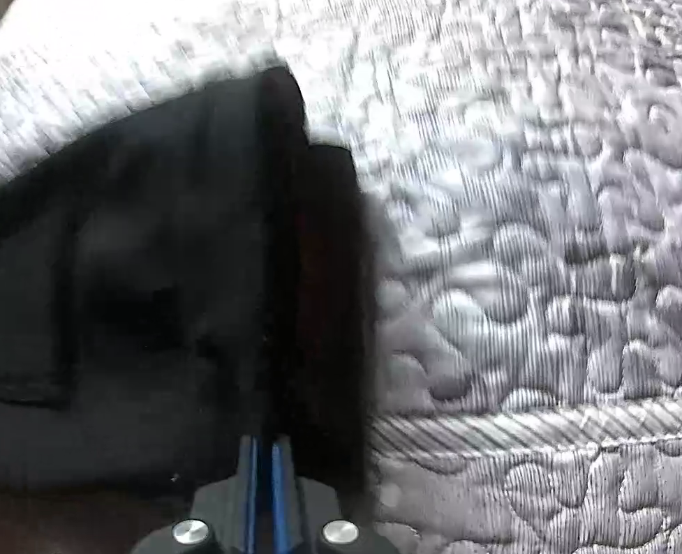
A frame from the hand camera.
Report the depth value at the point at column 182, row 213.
15.3 centimetres
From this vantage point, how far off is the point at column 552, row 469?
13.5 centimetres
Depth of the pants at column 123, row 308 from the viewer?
15.1 centimetres
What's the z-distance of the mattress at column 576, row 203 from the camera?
16.7 centimetres
